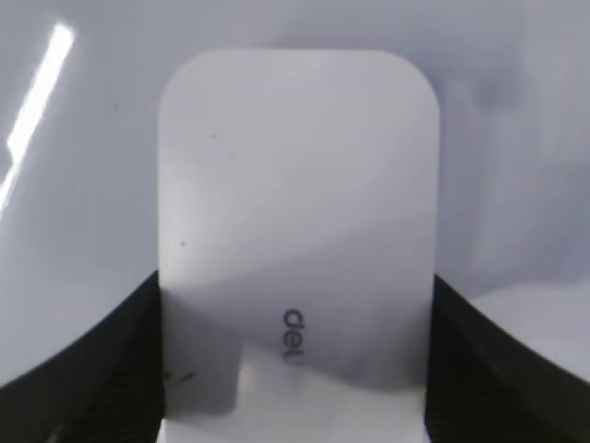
How far away does the eraser seen at [295, 165] sit from the point where this was shot? No need to be exact.
Answer: 9 cm
Set the gripper width for the eraser seen at [295, 165]: how wide is it? No need to be exact.
Answer: 6 cm
